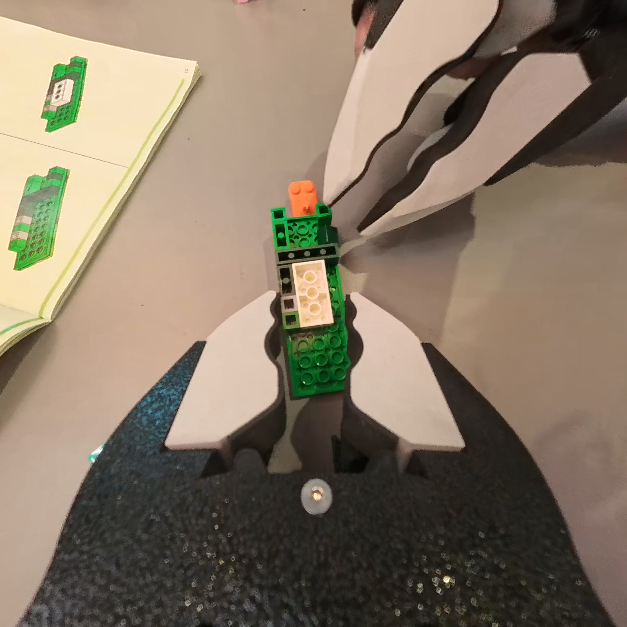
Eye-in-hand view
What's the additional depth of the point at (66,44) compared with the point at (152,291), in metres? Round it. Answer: The depth offset of the point at (66,44) relative to the point at (152,291) is 0.05 m.
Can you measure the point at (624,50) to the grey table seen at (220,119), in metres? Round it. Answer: The distance separating the point at (624,50) and the grey table seen at (220,119) is roughly 0.20 m.
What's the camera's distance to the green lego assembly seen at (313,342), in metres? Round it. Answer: The distance between the camera and the green lego assembly seen at (313,342) comes out to 0.13 m.
